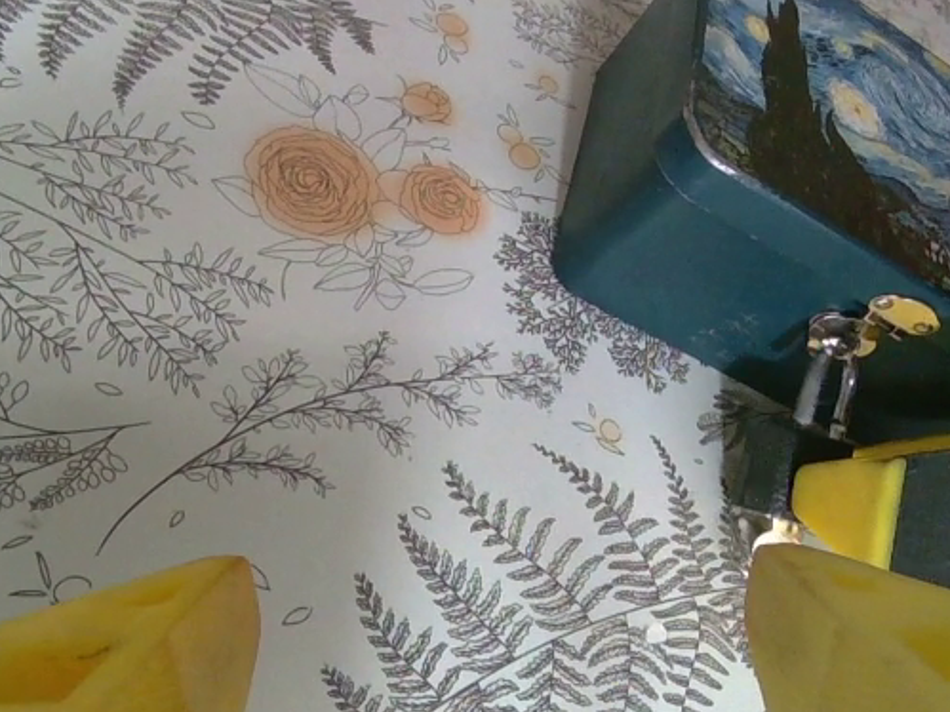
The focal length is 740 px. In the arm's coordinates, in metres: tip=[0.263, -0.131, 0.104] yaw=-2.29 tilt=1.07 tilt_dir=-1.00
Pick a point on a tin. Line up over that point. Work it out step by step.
Tin: at (711, 240)
Going straight down, the gripper lands at: (319, 667)
Offset right in the picture ≈ 0.085 m
Offset up in the picture ≈ 0.106 m
Picture right, in the arm's axes = (cos(yaw), sin(yaw)) = (cos(-2.29), sin(-2.29)) = (-0.659, -0.752)
Picture up, in the arm's axes = (-sin(yaw), cos(yaw)) = (0.752, -0.659)
Move = offset right · picture right + offset up · picture up = 0.085 · (-0.659, -0.752) + 0.106 · (0.752, -0.659) = (0.024, -0.134) m
Goal = tip + move = (0.263, -0.131) + (0.024, -0.134) = (0.287, -0.265) m
Length of the move = √(0.024² + (-0.134)²) = 0.136 m
Lined up before the move (within 0.02 m)? 0.136 ≥ 0.02, so no
